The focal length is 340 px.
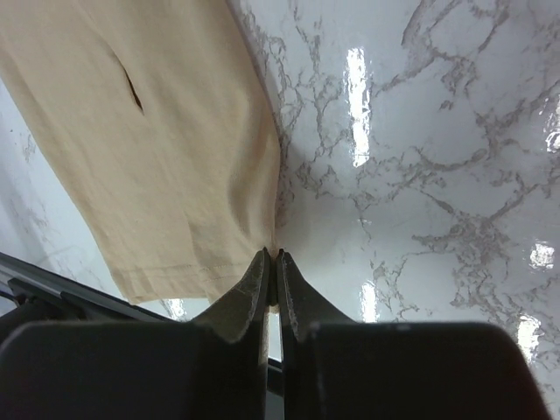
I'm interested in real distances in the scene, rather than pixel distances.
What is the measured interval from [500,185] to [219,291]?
17.2 cm

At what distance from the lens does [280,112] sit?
155 mm

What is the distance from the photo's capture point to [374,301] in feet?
0.563

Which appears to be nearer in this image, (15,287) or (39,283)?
(39,283)

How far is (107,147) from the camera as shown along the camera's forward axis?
0.231m

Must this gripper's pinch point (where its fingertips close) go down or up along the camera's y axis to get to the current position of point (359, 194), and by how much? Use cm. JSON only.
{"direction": "up", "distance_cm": 2.8}

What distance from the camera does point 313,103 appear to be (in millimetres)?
145

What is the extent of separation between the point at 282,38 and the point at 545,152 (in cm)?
10.4

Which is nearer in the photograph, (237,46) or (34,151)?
(237,46)

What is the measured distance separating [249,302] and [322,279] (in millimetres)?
100

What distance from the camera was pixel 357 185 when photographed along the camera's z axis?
0.492ft

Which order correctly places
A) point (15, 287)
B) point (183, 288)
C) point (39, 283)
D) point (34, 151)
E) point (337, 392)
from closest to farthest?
point (337, 392), point (183, 288), point (34, 151), point (39, 283), point (15, 287)

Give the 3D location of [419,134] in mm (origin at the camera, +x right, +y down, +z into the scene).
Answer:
(53, -29, 128)

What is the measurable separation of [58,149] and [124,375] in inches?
11.53

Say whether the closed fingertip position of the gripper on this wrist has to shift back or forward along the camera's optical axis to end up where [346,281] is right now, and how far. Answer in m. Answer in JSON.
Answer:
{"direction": "forward", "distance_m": 0.027}

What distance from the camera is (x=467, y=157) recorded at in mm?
122

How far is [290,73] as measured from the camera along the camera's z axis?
14.4cm

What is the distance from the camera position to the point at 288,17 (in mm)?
135

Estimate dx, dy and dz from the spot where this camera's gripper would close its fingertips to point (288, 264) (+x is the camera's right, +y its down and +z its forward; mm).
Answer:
(6, -1, -24)

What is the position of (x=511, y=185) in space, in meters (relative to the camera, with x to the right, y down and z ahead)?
(0.082, -0.009, 0.119)

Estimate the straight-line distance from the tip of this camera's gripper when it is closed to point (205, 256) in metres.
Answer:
0.085

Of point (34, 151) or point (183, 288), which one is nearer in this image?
point (183, 288)

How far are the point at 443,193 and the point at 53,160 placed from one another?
0.289 m

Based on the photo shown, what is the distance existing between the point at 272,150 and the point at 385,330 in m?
0.134

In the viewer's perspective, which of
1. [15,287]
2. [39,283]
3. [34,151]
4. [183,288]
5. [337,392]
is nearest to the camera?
[337,392]

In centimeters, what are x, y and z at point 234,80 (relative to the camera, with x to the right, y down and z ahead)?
(-1.9, -5.8, 15.2)

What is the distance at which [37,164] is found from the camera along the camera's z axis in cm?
31.1
